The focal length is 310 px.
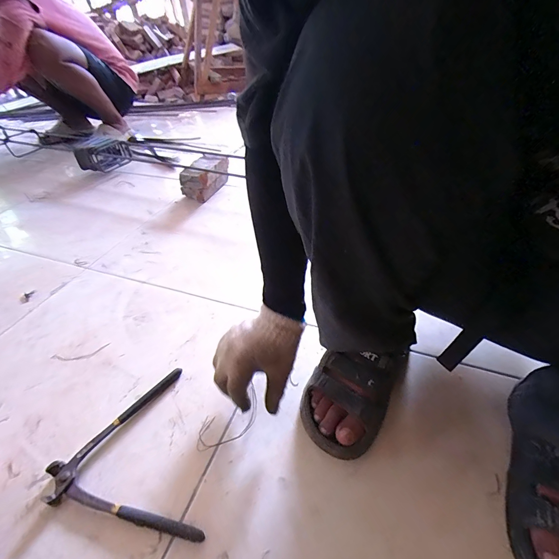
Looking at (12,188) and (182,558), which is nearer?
(182,558)

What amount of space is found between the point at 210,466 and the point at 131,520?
104 millimetres

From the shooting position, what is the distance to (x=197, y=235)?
0.860m

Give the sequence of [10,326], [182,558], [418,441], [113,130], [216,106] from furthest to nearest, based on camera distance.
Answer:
1. [216,106]
2. [113,130]
3. [10,326]
4. [418,441]
5. [182,558]

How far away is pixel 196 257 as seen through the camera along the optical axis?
2.549ft

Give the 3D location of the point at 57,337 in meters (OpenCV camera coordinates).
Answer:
(-0.422, 0.110, 0.593)

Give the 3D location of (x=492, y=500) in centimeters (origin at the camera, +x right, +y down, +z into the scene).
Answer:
(24.8, 25.7, 36.2)

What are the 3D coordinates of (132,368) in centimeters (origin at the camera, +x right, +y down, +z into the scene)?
(-25.1, 15.2, 53.1)

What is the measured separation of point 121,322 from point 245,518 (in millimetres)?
418

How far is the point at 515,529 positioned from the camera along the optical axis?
0.331m

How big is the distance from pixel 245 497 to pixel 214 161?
3.030 feet

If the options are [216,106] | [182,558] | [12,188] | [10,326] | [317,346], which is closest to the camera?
[182,558]

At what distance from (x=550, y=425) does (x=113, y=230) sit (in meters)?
0.950

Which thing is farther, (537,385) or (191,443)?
(191,443)

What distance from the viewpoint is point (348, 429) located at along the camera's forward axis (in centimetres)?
40.2

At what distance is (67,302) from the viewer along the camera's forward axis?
0.660 metres

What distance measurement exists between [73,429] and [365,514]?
418 mm

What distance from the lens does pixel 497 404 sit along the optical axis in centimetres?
45.1

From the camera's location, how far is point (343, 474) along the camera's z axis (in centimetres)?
39.4

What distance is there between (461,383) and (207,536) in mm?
408

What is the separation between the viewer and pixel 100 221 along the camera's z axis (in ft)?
2.961

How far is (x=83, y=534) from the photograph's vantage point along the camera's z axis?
0.367 meters

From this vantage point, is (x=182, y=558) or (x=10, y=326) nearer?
(x=182, y=558)
